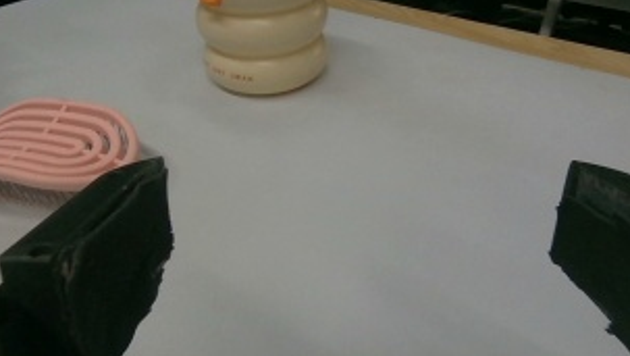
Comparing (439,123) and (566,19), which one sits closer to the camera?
(439,123)

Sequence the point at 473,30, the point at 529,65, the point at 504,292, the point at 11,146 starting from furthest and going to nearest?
the point at 473,30, the point at 529,65, the point at 11,146, the point at 504,292

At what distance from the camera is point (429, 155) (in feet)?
0.955

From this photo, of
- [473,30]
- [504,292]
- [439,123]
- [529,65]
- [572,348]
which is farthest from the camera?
[473,30]

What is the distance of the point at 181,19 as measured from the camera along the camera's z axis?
480 mm

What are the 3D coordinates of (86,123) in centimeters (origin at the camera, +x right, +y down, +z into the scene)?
(-13.9, -3.3, 27.3)

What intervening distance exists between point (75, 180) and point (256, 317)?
0.402 ft

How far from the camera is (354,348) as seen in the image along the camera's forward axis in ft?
0.640

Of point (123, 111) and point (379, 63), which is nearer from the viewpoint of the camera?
point (123, 111)

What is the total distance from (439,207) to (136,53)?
32.0cm

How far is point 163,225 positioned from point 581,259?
7.9 cm

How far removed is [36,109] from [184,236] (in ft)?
0.442

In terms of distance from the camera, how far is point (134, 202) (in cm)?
7.6

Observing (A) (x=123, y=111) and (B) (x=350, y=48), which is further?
(B) (x=350, y=48)

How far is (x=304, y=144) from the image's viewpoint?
0.998 ft

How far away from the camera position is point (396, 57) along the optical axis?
1.303 ft

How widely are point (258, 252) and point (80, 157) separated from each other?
116 millimetres

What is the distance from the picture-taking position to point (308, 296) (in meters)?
0.215

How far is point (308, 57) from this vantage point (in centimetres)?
34.4

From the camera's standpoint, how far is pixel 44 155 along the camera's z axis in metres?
0.250

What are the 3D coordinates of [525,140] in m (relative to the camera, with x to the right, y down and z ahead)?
(0.140, -0.025, 0.299)

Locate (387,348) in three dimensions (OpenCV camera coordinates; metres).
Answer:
(0.031, 0.072, 0.195)
